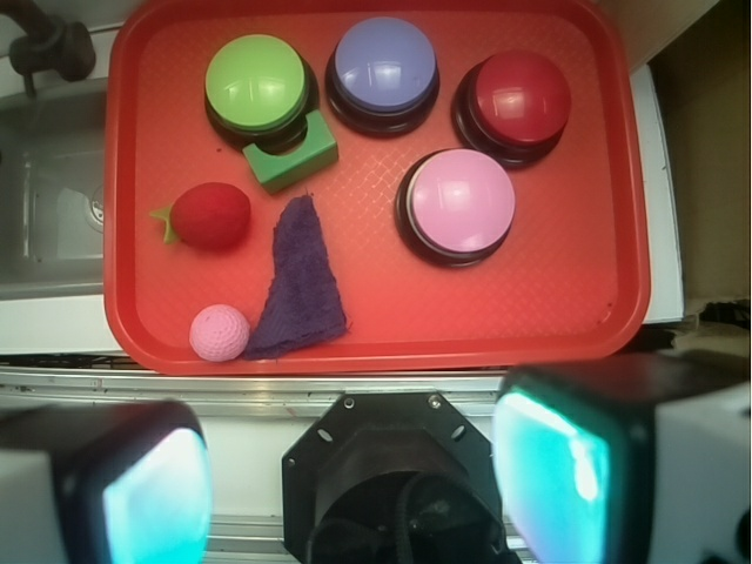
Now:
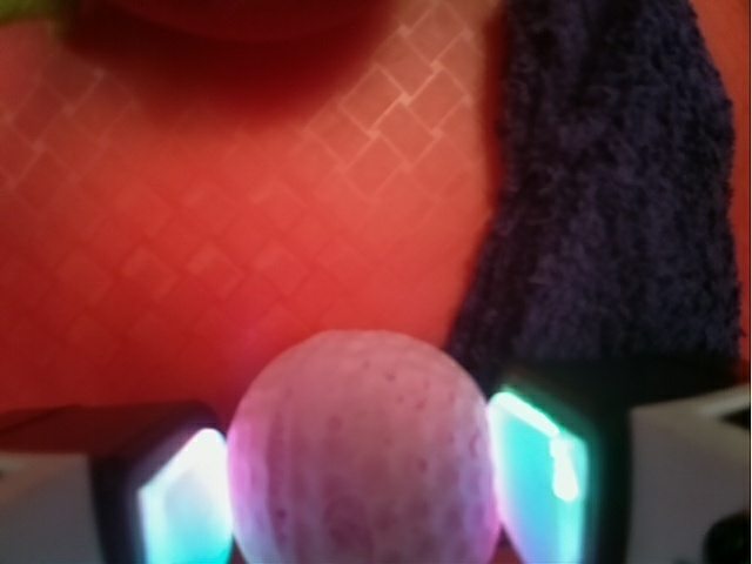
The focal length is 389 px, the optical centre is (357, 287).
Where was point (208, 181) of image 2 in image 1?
[204, 276]
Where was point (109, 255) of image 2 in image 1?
[181, 292]
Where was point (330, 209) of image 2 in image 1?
[230, 283]
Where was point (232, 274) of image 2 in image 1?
[207, 297]
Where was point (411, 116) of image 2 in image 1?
[249, 262]
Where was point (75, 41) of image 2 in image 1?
[176, 245]
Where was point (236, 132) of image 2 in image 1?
[210, 266]
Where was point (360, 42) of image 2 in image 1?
[238, 246]
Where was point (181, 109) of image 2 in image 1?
[199, 261]
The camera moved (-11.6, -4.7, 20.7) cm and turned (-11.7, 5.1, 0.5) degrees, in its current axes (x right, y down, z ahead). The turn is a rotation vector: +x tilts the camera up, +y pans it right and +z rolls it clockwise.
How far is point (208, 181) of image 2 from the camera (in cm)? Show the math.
Match in image 1: (204, 276)
Lens distortion: small
Corrected for the turn = (204, 276) rotated by (11.7, -5.1, -0.5) degrees = (157, 194)
Shift in x = 157 - 208 = -51 px
Pixels from centre = 157 - 357 = -200 px
Depth = (focal length * move right - pixels from centre * move ahead) / shift = (389 * (-11.6) - (-200) * 20.7) / (-51) = (-4512.4 - (-4140)) / (-51) = -372.4 / (-51) = 7.3 cm
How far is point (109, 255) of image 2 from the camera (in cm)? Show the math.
Match in image 1: (181, 292)
Lens distortion: too large to triangulate
Depth ~ 6.3 cm
